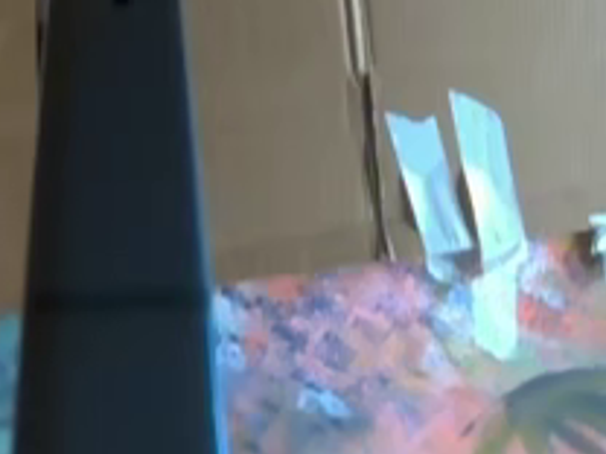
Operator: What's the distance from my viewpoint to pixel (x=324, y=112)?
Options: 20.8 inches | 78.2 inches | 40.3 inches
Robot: 40.3 inches
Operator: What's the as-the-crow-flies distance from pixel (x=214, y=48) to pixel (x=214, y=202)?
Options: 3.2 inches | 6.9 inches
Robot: 6.9 inches
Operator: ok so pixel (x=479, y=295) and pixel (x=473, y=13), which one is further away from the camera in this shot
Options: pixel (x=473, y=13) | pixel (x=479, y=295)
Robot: pixel (x=479, y=295)
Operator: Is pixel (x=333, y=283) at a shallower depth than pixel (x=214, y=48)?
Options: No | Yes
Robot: No
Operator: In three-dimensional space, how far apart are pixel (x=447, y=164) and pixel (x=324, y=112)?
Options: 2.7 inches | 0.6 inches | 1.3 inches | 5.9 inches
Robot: 5.9 inches
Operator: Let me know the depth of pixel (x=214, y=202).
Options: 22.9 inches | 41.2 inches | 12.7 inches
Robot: 41.2 inches
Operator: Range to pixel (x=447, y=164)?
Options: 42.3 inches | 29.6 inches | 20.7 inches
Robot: 42.3 inches
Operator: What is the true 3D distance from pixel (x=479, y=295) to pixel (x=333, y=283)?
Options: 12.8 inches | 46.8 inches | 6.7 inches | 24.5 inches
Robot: 6.7 inches
